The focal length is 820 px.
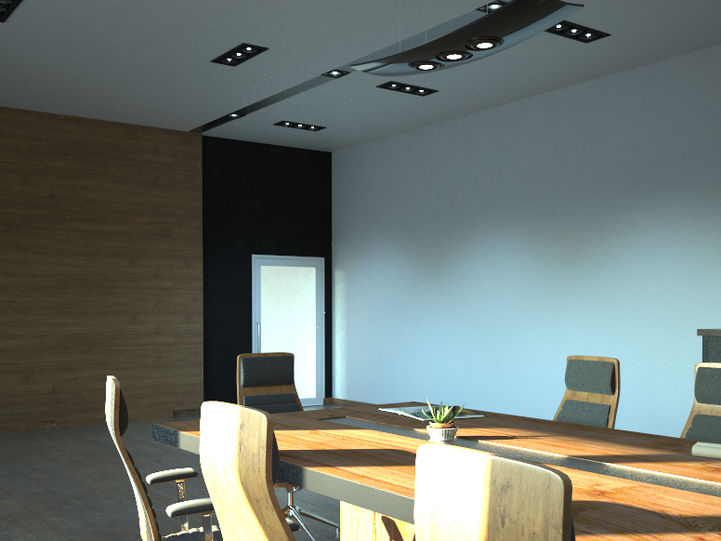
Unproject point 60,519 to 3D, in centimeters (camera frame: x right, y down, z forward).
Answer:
(-200, 165, 534)

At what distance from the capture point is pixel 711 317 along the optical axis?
736 cm

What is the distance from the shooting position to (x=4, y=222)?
9.39m

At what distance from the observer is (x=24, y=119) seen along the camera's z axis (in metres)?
9.59

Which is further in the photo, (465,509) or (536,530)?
(465,509)

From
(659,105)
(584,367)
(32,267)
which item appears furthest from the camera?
(32,267)

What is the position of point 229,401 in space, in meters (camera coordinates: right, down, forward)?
(-1.78, 1.78, 11.09)

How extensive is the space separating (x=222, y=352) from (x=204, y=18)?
539 centimetres

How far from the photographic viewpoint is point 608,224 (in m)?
8.29

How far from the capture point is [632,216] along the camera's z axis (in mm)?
8068

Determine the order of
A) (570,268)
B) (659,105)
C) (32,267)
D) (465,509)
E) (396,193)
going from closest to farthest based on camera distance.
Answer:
(465,509) < (659,105) < (570,268) < (32,267) < (396,193)

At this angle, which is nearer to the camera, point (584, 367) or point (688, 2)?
point (584, 367)

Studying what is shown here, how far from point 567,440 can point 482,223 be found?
616 centimetres

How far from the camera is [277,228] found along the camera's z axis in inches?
459

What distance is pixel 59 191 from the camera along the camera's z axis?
385 inches

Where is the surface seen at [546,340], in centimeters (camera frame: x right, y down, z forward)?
(200, 76, 885)

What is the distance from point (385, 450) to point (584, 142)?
5951 mm

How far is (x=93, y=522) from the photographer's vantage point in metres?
5.25

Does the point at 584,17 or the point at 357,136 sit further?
the point at 357,136

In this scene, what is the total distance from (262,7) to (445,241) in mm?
4454

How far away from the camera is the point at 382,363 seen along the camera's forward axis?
439 inches

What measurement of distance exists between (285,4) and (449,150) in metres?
4.17

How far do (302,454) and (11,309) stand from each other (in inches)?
281
